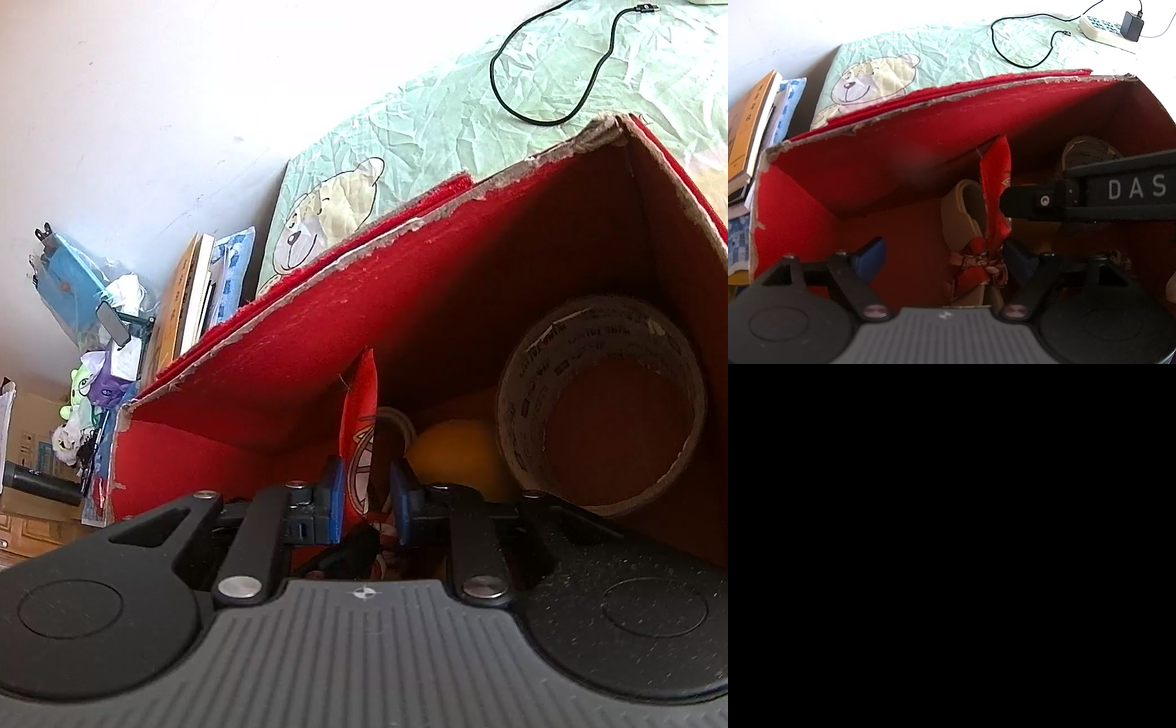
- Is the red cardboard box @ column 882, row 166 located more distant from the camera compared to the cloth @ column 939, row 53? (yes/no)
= No
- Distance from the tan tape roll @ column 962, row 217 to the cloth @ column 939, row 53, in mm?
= 319
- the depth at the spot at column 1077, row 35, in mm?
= 418
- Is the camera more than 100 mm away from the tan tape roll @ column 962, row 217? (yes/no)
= Yes
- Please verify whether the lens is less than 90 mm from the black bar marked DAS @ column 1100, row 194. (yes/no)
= Yes
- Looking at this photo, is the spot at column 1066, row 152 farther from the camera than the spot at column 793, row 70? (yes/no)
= No
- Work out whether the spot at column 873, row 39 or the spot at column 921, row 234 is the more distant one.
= spot at column 873, row 39
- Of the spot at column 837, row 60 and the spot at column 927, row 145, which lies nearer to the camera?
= spot at column 927, row 145
